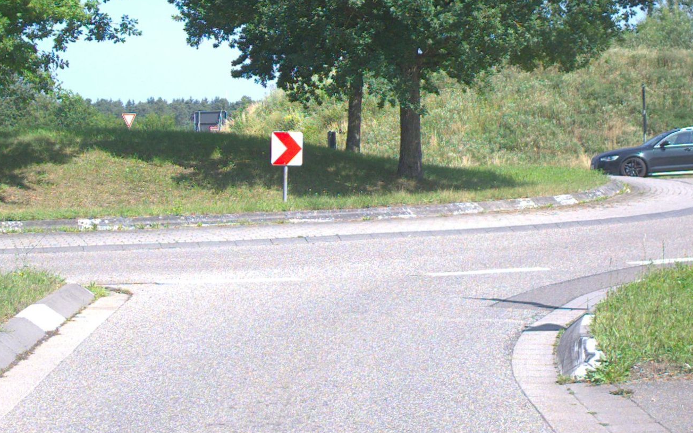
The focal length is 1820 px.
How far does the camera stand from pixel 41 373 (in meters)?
12.0

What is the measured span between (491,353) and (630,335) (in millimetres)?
1112

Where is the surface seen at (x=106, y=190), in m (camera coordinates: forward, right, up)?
(28.42, -3.76, 0.40)

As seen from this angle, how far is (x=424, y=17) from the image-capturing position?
96.2 ft

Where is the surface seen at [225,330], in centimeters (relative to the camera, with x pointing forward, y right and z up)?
(1454, -97, -91)

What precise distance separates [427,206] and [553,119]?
117 feet

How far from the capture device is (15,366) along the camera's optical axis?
12.1m

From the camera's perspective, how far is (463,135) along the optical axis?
206 ft

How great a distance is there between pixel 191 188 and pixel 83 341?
1545 centimetres

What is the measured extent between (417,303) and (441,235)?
27.0ft

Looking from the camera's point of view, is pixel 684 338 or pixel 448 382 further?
pixel 684 338

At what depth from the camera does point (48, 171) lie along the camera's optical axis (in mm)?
29025

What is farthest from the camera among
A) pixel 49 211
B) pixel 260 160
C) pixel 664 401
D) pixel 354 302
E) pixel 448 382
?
pixel 260 160

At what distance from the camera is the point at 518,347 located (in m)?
13.9

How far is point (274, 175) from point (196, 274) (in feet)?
37.0

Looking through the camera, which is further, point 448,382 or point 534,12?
point 534,12

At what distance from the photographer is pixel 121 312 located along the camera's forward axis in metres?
15.8

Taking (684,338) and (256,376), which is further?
(684,338)

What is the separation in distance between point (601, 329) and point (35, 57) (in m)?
14.7

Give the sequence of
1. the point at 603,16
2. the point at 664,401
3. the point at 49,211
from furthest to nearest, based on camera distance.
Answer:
the point at 603,16 > the point at 49,211 > the point at 664,401

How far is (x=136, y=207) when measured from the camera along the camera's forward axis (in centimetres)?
2560

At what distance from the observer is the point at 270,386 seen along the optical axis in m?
11.5

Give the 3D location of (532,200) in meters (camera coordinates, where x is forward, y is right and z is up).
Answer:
(29.39, 2.99, 0.25)
